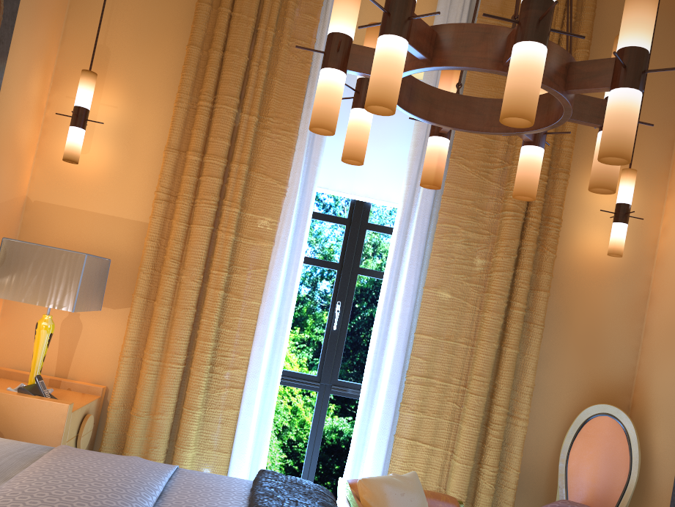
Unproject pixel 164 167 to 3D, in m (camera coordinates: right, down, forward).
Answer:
(-1.00, -0.49, 3.75)

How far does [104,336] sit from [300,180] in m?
1.50

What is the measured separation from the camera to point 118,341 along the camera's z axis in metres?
3.86

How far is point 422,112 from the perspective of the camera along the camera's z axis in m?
2.43

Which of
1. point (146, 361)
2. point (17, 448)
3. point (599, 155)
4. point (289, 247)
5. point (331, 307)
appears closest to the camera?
point (599, 155)

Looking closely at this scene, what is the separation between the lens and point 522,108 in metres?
1.65

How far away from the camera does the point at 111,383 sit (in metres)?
3.84

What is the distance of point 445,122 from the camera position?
246 centimetres

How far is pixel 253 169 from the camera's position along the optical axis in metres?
3.85

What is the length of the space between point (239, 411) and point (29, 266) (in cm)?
140

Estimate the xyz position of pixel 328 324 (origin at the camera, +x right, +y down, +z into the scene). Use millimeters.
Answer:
(-58, 464, 4224)

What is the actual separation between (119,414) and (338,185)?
1.95 metres

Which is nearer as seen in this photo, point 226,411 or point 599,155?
point 599,155

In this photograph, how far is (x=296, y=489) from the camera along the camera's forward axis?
2.77 meters

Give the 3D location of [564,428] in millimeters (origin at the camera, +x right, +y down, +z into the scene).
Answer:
(1424, 1098, 4061)

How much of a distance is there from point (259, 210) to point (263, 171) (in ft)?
0.76

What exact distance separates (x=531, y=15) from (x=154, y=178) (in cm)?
278

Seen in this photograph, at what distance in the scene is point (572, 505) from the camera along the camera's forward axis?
364cm

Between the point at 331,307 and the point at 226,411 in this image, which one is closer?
the point at 226,411

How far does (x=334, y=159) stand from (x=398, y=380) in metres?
1.48

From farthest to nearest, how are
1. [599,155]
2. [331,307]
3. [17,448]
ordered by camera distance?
[331,307] > [17,448] > [599,155]

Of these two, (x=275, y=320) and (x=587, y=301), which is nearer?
(x=275, y=320)

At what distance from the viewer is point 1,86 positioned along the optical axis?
3328mm
